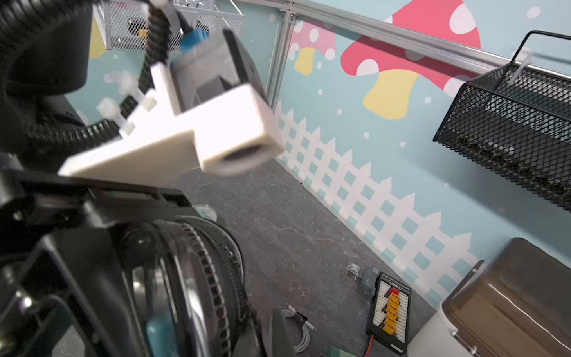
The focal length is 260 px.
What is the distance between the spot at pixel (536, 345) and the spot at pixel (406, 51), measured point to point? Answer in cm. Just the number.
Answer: 49.7
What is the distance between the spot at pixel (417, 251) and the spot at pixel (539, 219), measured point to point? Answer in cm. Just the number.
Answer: 21.8
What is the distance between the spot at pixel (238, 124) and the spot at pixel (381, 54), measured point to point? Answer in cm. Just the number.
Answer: 62.5
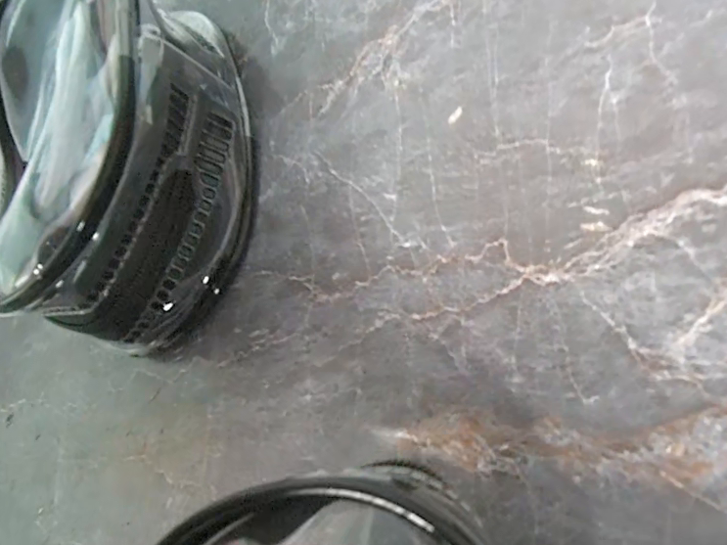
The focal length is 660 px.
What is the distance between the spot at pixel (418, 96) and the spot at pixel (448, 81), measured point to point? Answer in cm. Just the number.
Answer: 0.9
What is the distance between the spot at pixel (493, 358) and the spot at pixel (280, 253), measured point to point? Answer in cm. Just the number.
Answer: 7.4
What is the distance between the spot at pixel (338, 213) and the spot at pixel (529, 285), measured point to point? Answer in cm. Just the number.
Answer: 6.0
